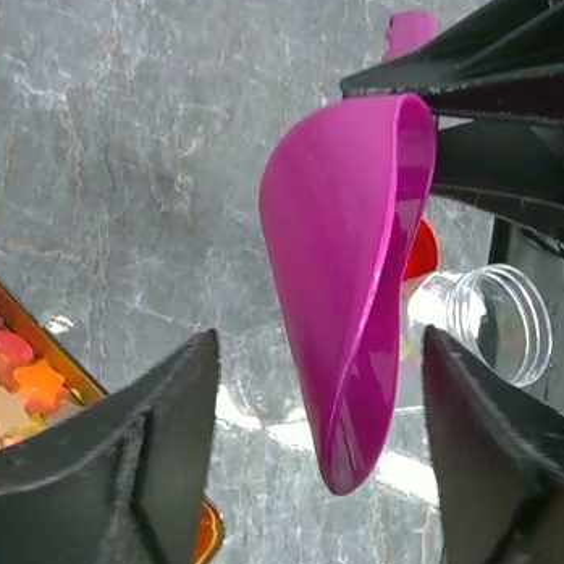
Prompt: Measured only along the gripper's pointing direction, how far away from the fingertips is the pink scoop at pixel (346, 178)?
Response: Estimated 27 mm.

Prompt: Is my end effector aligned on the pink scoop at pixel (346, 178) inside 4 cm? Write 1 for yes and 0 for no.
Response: 1

